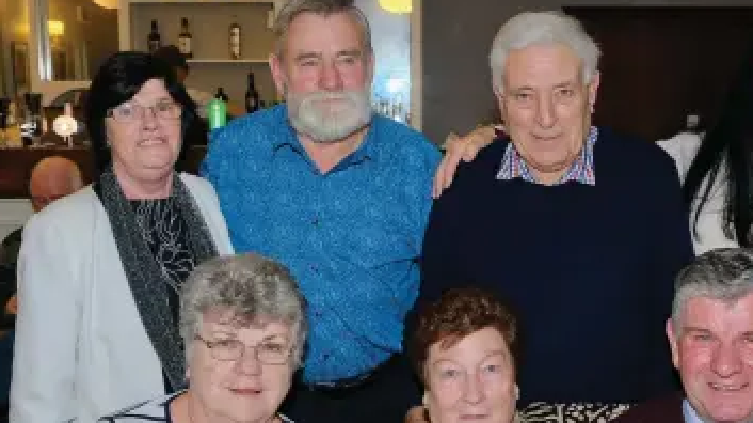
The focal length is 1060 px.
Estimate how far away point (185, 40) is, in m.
7.695
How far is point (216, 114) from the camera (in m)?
5.941
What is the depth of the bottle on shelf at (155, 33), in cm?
764.5
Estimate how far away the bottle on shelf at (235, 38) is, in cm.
772.3
